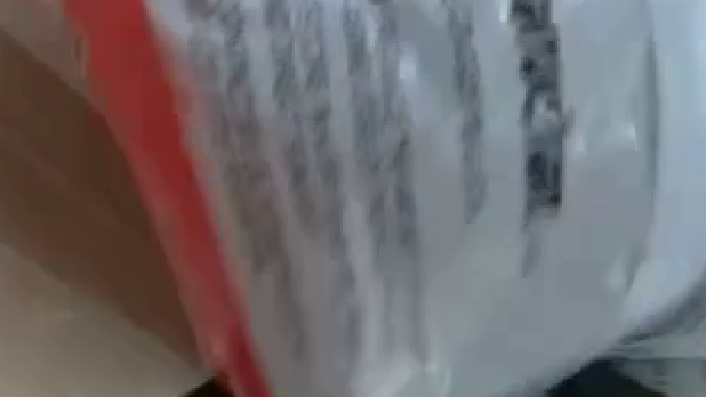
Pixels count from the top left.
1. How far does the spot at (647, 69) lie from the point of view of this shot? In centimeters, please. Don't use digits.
Seven centimetres.
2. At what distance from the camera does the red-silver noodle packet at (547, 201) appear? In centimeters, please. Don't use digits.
Seven centimetres.
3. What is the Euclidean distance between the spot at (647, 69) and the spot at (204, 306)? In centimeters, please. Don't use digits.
Five centimetres.
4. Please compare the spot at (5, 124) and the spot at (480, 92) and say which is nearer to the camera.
The spot at (480, 92).
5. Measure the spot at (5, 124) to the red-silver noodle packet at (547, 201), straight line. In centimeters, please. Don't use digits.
Six centimetres.
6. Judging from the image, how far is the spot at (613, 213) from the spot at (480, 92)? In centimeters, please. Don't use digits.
Two centimetres.
